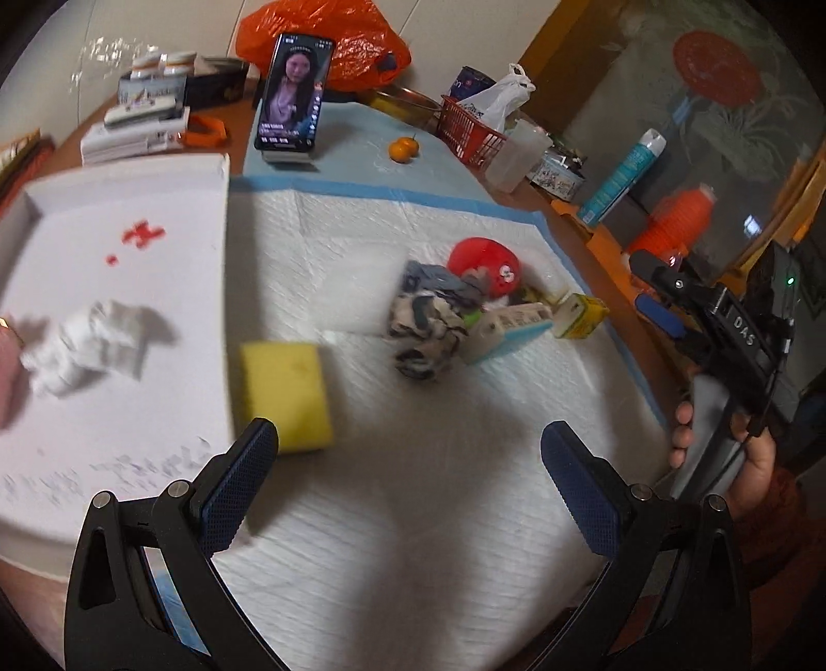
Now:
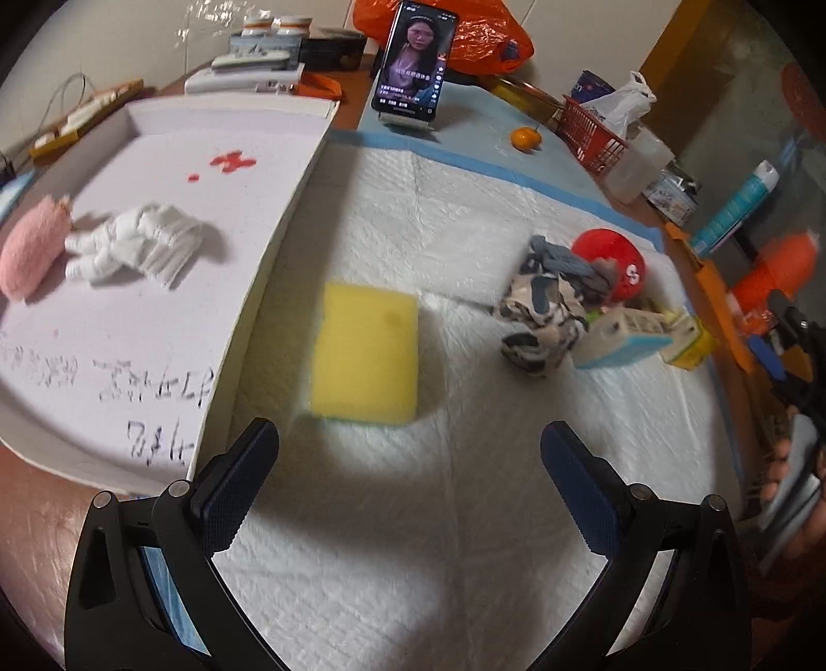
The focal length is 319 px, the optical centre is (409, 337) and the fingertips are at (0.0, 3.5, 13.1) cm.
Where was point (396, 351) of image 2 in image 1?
[307, 392]
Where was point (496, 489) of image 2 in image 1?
[417, 479]
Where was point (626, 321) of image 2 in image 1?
[501, 321]
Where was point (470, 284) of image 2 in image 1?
[358, 319]
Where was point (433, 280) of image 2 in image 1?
[328, 320]
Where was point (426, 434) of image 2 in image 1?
[346, 451]
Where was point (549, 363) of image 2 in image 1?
[436, 370]
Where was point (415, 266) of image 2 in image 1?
[311, 310]
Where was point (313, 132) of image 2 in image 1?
[208, 190]
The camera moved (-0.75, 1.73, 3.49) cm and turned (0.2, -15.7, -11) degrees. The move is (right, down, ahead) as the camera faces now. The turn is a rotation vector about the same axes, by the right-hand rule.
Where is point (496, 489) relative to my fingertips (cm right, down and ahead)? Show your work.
In image 1: (417, 479)
Lens distortion: too large to triangulate
Depth by eye ≈ 14.3 cm
Right of the camera ≈ 4.4 cm
Down from the camera ≈ 7.7 cm
Offset = (right, down, depth) - fingertips = (4.4, 7.7, 14.3) - (0.0, 3.5, 13.1) = (4.4, 4.2, 1.2) cm
Between the fingers? no
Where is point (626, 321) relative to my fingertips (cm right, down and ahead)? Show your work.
In image 1: (501, 321)
Lens distortion: too large to triangulate
Depth by eye ≈ 16.0 cm
Right of the camera ≈ 13.2 cm
Down from the camera ≈ -0.9 cm
Offset = (right, down, depth) - fingertips = (13.2, -0.9, 16.0) - (0.0, 3.5, 13.1) = (13.2, -4.4, 2.9) cm
Between the fingers? no
